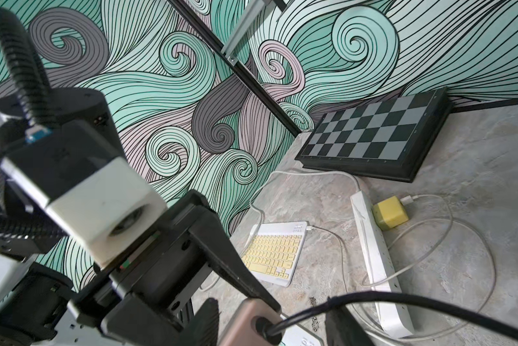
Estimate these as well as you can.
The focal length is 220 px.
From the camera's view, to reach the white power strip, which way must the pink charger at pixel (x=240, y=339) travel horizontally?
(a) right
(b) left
a
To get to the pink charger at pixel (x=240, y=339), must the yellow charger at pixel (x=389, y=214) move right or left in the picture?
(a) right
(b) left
b
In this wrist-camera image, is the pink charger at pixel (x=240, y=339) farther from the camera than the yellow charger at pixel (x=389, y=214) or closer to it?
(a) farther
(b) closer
b
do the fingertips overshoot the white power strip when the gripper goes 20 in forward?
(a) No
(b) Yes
b
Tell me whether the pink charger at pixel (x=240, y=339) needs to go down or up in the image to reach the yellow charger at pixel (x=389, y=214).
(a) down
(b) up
b
